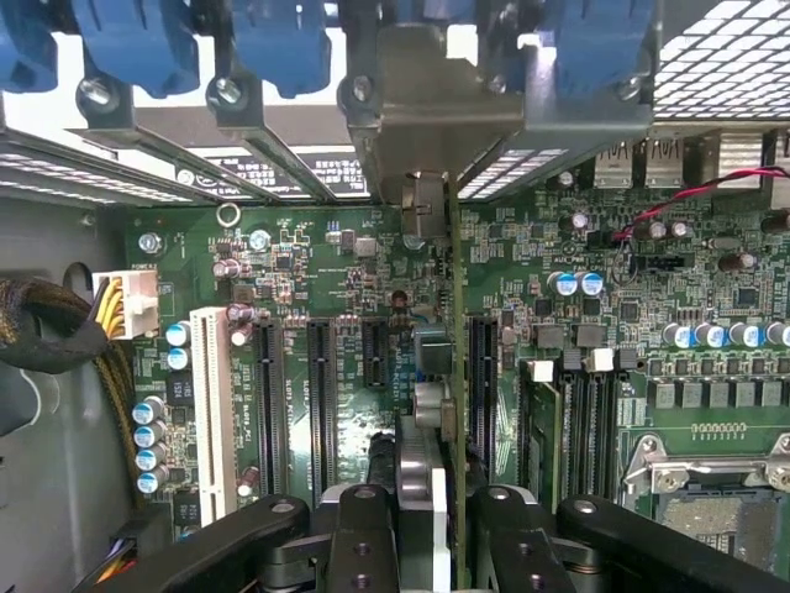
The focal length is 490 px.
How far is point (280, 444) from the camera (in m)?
0.188
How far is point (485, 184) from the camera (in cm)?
13.6
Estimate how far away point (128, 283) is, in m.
0.164
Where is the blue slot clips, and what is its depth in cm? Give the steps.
Location: (278, 42)
Opposite edges: (236, 49), (330, 49)
Apparent span = 330 - 236 = 94 px
Actual span ~ 1.2 cm
Depth = focal length * actual span / apparent span = 490 * 1.2 / 94 = 6.3 cm
